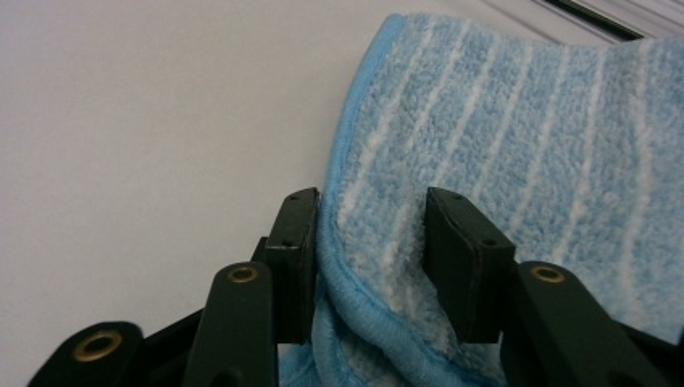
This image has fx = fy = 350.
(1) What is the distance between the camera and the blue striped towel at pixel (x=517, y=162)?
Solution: The camera is 4.5 in from the blue striped towel at pixel (x=517, y=162).
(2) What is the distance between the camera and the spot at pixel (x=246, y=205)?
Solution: The camera is 4.9 in from the spot at pixel (x=246, y=205).
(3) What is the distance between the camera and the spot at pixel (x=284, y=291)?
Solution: The camera is 2.8 in from the spot at pixel (x=284, y=291).
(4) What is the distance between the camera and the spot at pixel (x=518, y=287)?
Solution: The camera is 2.5 in from the spot at pixel (x=518, y=287).
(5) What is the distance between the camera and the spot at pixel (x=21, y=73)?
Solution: The camera is 6.4 in from the spot at pixel (x=21, y=73).
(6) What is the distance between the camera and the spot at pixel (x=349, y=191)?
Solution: The camera is 4.1 in from the spot at pixel (x=349, y=191).
